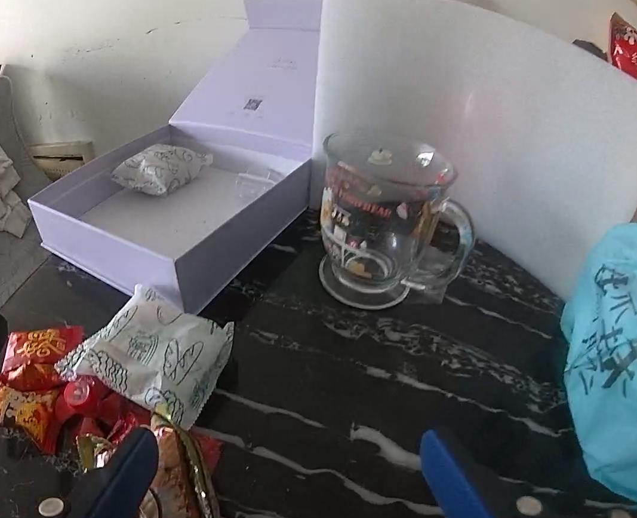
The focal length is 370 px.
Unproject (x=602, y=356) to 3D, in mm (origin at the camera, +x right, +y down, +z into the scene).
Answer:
(187, 51, 181)

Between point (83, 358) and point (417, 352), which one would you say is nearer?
point (83, 358)

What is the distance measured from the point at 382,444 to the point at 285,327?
0.110 meters

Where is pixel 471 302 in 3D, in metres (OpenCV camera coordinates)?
(0.139, 0.035, 0.312)

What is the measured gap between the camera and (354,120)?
1.138 ft

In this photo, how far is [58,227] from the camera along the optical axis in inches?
11.01

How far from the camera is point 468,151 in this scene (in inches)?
13.74

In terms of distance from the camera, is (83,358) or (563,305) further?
(563,305)

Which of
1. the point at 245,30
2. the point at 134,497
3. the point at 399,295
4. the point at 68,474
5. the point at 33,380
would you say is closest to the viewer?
the point at 134,497

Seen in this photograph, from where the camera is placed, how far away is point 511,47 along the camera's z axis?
0.268 meters

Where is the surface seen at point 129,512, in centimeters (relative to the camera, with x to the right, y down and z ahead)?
(-4.8, 6.3, 6.8)

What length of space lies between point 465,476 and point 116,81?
933mm

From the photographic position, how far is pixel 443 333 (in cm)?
27.8

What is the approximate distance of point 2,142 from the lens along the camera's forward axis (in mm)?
663

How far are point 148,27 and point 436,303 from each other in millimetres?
764

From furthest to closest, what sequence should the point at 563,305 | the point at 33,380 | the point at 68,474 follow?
the point at 563,305 > the point at 33,380 > the point at 68,474

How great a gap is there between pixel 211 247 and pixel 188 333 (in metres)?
0.076

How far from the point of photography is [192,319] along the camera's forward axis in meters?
0.210

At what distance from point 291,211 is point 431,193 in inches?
6.92

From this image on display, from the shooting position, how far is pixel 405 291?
305 millimetres

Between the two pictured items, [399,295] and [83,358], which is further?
[399,295]

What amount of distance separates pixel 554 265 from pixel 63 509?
1.386 feet

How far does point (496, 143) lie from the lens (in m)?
0.329
